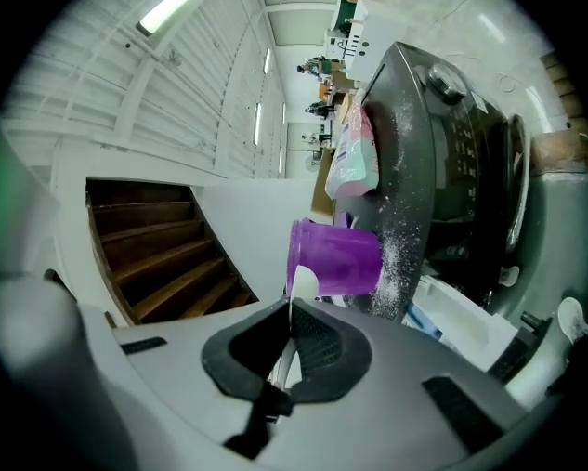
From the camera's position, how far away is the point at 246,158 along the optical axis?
3.16m

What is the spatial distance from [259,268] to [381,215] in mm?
1664

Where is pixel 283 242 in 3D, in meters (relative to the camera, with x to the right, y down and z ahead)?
(-0.124, 0.090, 1.696)

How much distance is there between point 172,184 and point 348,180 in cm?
180.6

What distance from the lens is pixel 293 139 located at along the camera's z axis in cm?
500.7

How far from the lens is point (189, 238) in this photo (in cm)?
138.1

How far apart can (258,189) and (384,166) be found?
160.8 centimetres

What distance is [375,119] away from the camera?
0.726 ft

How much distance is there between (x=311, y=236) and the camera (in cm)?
23.2

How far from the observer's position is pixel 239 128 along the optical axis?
253.8 cm

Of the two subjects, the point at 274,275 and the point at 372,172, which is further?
the point at 274,275

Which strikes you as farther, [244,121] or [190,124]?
[244,121]

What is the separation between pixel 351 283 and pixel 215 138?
114.71 inches

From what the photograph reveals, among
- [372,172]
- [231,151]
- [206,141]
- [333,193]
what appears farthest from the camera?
[231,151]

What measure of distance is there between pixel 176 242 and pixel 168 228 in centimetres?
16.6

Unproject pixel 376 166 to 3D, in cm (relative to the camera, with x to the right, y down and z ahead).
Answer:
(16.1, -13.3, 23.3)

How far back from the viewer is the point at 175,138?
47.48 inches

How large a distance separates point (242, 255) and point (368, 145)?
1722 millimetres

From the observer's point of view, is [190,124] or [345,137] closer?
[345,137]

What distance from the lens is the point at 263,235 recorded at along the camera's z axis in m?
1.68

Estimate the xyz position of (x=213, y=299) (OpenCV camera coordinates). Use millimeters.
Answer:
(-777, 623, 1181)

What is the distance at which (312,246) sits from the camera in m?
0.23

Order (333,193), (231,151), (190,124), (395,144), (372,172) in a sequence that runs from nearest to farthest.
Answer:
(395,144), (372,172), (333,193), (190,124), (231,151)
